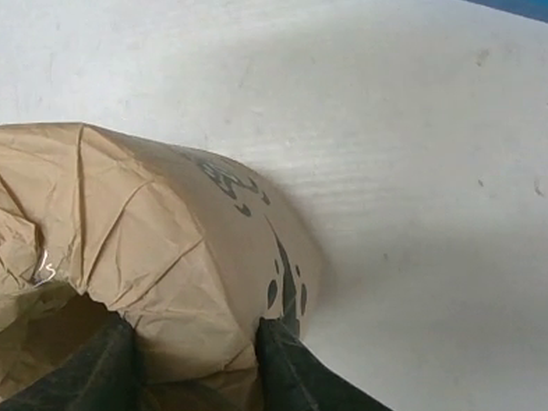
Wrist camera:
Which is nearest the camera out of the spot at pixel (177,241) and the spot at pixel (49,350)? spot at pixel (177,241)
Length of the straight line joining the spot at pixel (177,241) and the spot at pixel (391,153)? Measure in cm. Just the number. 16.3
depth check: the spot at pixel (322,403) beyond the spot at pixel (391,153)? No
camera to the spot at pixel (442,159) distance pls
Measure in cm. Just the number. 26.3
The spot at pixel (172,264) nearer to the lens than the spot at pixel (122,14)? Yes
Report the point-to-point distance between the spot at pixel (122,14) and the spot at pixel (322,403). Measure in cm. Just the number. 24.3
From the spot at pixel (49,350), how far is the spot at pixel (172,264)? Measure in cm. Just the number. 4.7
